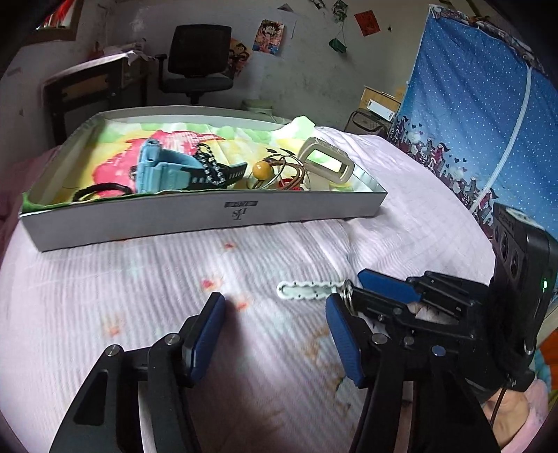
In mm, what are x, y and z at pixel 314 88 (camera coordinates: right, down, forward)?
(429, -1687, 1876)

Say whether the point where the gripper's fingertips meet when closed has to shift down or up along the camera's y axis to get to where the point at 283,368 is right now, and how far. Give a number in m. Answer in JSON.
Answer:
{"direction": "down", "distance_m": 0.027}

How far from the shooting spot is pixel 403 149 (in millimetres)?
1122

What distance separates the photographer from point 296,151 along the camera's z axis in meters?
0.31

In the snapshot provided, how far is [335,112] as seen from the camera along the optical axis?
7.207ft

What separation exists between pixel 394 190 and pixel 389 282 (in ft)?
0.92

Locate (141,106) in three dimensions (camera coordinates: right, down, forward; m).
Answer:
(-1.159, -1.187, 1.306)

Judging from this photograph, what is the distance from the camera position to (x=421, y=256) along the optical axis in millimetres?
223

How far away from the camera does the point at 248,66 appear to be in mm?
1482

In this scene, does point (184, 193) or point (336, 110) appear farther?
point (336, 110)

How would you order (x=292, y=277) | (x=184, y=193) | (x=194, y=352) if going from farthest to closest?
(x=292, y=277)
(x=184, y=193)
(x=194, y=352)

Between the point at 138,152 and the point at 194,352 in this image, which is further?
the point at 138,152

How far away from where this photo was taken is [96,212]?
94 millimetres

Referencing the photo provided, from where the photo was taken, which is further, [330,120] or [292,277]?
[330,120]

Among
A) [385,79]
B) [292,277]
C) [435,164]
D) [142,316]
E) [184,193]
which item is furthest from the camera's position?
[385,79]

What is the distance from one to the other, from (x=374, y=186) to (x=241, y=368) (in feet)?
0.81

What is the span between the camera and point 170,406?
0.04m

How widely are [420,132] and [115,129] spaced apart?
4.705ft

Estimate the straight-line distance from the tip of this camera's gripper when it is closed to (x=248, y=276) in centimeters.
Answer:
2.1

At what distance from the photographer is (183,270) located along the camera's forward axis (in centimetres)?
11.8

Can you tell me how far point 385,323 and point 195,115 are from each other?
369 millimetres

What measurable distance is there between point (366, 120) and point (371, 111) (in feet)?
0.56

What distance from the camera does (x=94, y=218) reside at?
96 mm

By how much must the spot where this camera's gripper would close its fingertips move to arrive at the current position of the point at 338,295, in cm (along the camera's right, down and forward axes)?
(3.5, -0.6, -1.7)

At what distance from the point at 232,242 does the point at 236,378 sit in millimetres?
91

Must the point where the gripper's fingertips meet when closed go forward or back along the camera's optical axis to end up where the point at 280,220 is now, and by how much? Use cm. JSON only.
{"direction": "forward", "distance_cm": 4.7}

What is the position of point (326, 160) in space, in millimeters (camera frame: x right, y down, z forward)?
(79, -126, 304)
